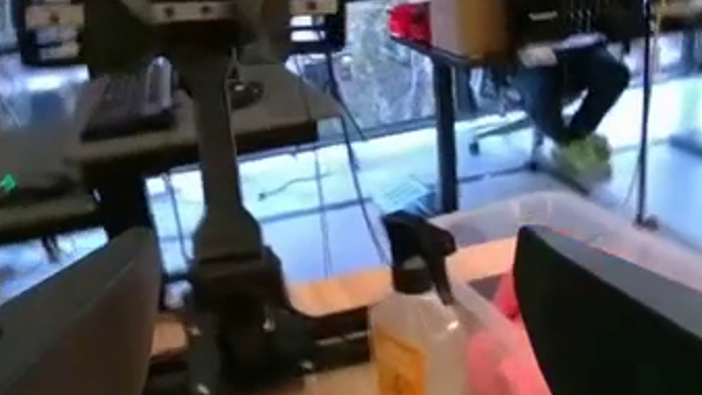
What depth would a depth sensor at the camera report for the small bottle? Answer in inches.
20.4 inches

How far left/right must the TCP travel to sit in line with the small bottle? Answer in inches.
right 3.4 inches

